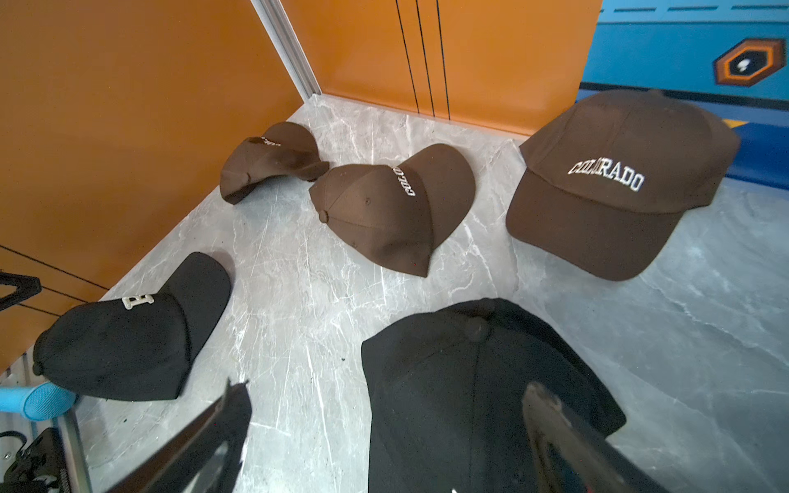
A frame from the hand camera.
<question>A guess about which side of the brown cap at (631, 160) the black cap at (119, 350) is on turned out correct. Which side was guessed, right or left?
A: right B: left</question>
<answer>B</answer>
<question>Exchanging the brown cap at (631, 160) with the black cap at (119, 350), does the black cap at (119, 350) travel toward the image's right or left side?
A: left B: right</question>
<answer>B</answer>
